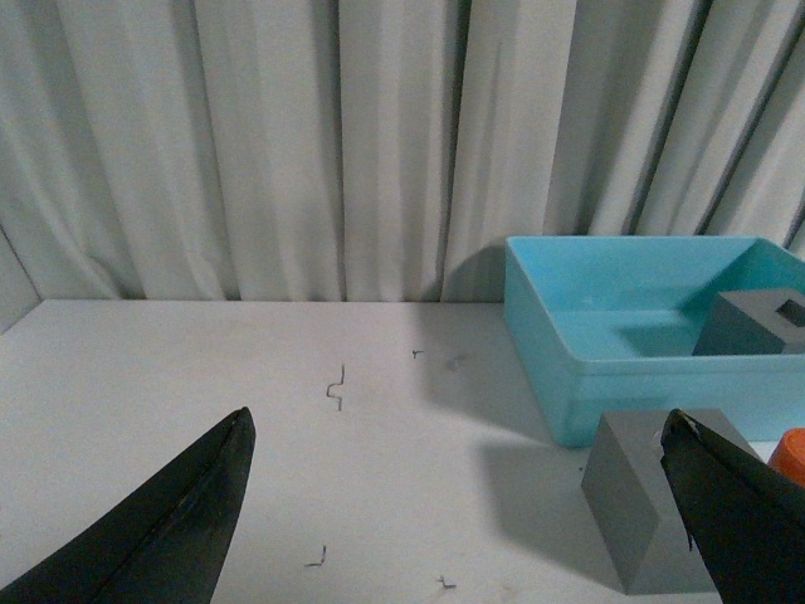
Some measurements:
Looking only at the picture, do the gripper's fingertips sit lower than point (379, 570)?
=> No.
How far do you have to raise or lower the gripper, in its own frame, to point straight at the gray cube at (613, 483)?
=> You'd move 0.208 m down.
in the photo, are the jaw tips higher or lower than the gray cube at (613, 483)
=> The jaw tips are higher in the photo.
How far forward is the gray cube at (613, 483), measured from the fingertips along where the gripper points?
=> Around 0.161 m forward.
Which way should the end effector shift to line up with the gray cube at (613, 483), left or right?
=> Right for the gray cube at (613, 483).
